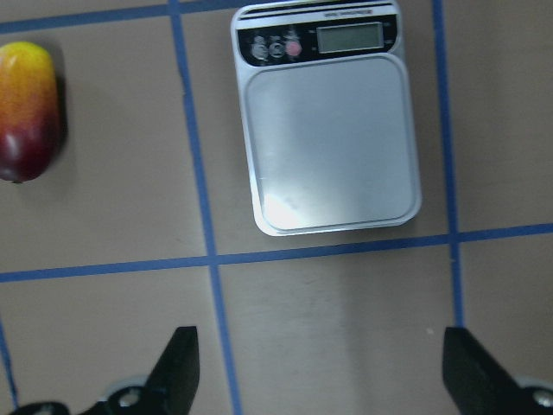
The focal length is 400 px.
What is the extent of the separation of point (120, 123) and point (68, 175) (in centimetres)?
7.2

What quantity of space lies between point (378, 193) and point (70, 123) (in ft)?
0.960

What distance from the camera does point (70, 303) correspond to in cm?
40.1

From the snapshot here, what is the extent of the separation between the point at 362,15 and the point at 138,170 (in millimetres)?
243

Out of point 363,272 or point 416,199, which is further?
point 363,272

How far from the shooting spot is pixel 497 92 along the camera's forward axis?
36.8 cm

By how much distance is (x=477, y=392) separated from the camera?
0.119 m

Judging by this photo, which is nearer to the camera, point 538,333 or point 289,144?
point 289,144

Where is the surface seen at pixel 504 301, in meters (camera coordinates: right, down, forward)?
(0.223, 0.091, 0.396)

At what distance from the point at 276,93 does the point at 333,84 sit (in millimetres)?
48

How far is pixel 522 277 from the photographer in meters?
0.393

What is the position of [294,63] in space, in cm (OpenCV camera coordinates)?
(1.3, -12.3, 33.9)

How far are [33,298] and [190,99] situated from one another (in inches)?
9.97

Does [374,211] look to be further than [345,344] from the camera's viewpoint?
No

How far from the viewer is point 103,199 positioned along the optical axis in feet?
1.266

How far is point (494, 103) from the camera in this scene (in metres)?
0.369

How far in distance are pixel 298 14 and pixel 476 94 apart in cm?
17.8

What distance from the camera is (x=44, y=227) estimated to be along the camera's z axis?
15.35 inches

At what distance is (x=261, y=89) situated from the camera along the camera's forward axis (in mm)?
344

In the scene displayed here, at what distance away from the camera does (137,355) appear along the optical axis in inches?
16.06

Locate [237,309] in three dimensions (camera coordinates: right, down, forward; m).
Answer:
(-0.042, 0.101, 0.400)
